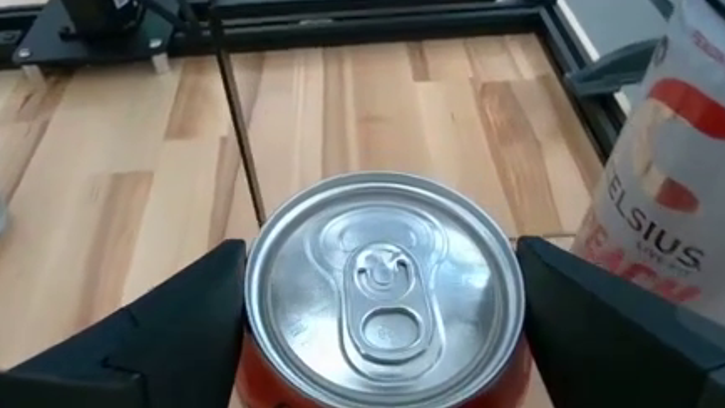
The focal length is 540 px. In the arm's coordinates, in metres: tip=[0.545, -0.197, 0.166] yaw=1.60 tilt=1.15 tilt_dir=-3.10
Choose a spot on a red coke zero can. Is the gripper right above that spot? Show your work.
Red coke zero can: at (382, 306)
Spot straight below the gripper: (390, 259)
Offset right in the picture ≈ -0.002 m
Offset up in the picture ≈ -0.013 m
Picture right, in the arm's axes = (cos(yaw), sin(yaw)) = (cos(1.60), sin(1.60)) = (-0.029, 1.000)
Picture up, in the arm's axes = (-sin(yaw), cos(yaw)) = (-1.000, -0.029)
Move = offset right × picture right + offset up × picture up = -0.002 × (-0.029, 1.000) + (-0.013) × (-1.000, -0.029) = (0.013, -0.002) m
Goal = tip + move = (0.545, -0.197) + (0.013, -0.002) = (0.558, -0.199) m
Distance to move = √(0.013² + (-0.002)²) = 0.013 m
Lined up (within 0.02 m)? 0.013 < 0.02, so yes
